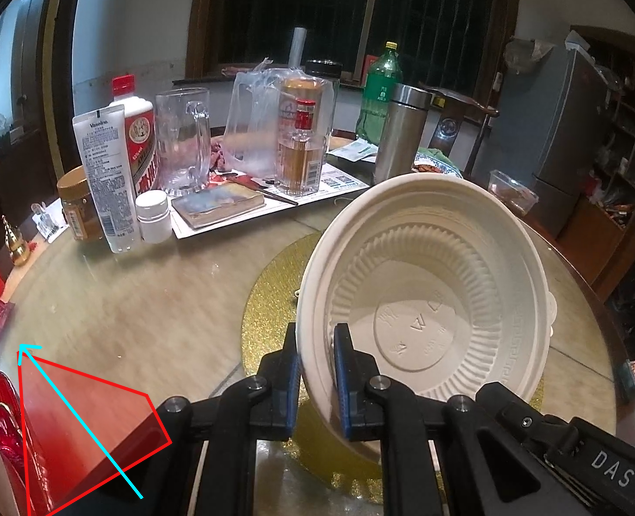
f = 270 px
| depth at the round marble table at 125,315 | 21.2 cm |
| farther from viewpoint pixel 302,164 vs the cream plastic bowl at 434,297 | pixel 302,164 |
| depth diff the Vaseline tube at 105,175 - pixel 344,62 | -100.0 cm |
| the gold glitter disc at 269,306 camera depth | 22.9 cm |
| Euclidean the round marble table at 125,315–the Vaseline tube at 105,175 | 13.7 cm |
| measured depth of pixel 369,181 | 46.0 cm |
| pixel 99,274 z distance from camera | 23.8 cm |
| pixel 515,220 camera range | 12.2 cm |
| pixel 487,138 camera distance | 134.9 cm |
